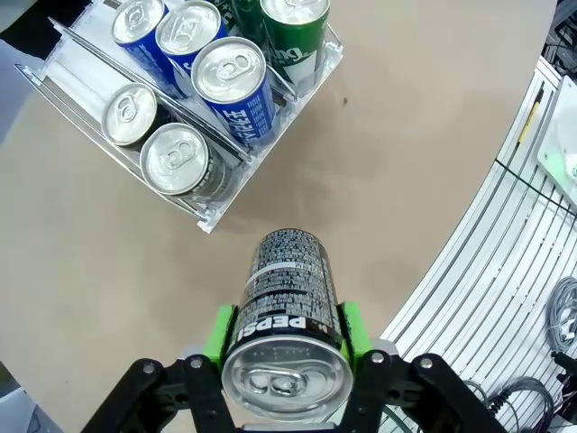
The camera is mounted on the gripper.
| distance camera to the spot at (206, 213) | 32.9 cm |
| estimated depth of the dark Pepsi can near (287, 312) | 11.4 cm |
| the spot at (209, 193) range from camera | 27.1 cm |
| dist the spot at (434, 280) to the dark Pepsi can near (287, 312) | 42.5 cm |
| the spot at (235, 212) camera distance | 34.4 cm |
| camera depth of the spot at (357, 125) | 34.3 cm |
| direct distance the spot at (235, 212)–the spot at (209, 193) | 7.6 cm |
